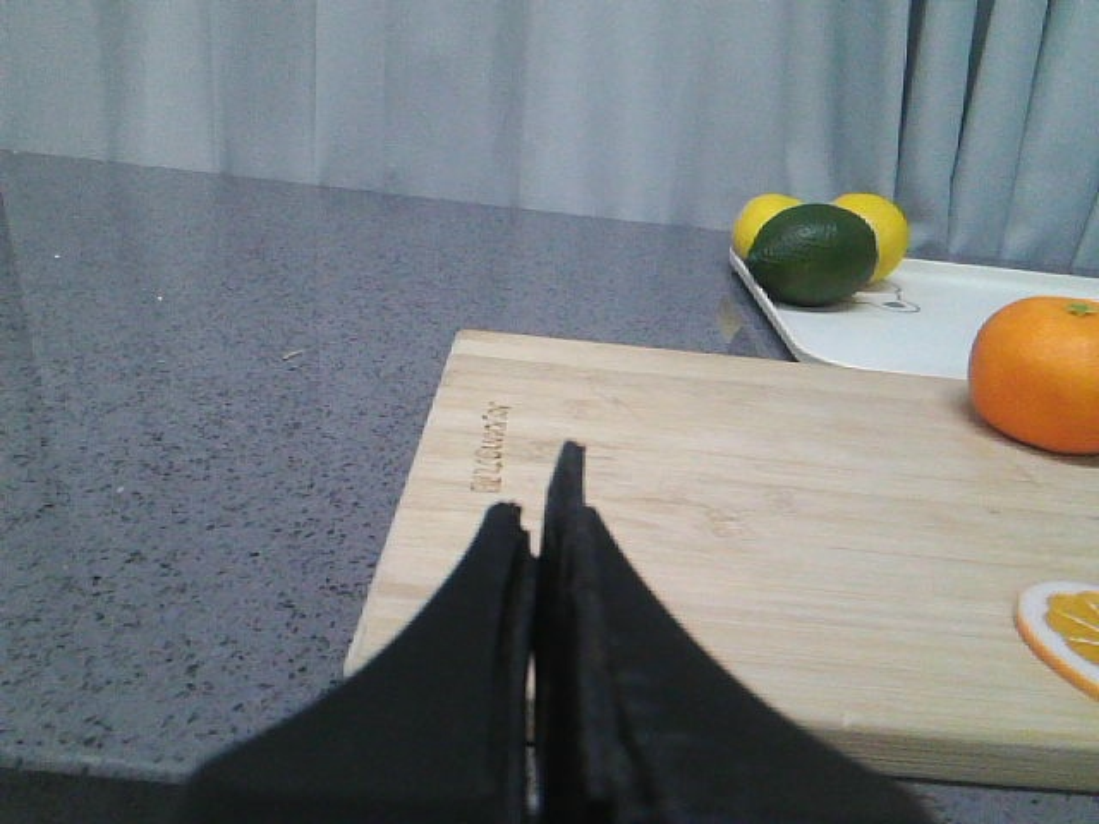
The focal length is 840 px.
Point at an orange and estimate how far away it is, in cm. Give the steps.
Position in the image: (1036, 351)
Opposite edges: (1033, 297), (1033, 445)
Size in pixels = 445 - 297 = 148 px
Real size: about 6.4 cm
Depth = focal length * real size / size in pixels = 840 * 6.4 / 148 = 36.3 cm
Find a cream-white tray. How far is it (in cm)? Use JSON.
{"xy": [914, 325], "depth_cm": 54.7}
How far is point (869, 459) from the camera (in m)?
0.333
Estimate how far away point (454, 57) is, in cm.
72.4
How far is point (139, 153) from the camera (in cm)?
76.0
